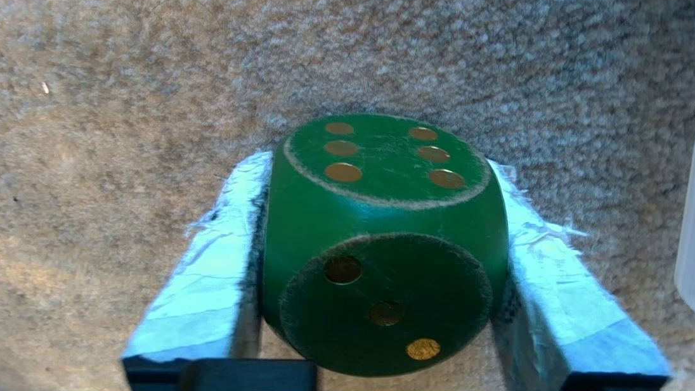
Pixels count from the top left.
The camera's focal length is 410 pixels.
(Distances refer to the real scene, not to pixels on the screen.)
Between the spot at pixel (510, 140) and the spot at pixel (33, 120), the distance is 16cm.
Between the spot at pixel (413, 73) and the spot at pixel (624, 102), the distance is 5cm.
Between the spot at pixel (664, 112) and the spot at pixel (524, 145), the distance is 3cm.
From where the picture was taken, the spot at pixel (413, 73) is about 11cm away.
Of the spot at pixel (624, 102) and the spot at pixel (33, 120), the one with the larger depth is the spot at pixel (33, 120).
The range from the camera to the spot at pixel (289, 123) is 12cm.
The estimated depth of the spot at pixel (510, 140) from the camera is 11cm.
The camera sees the spot at pixel (524, 145) at a depth of 11cm.
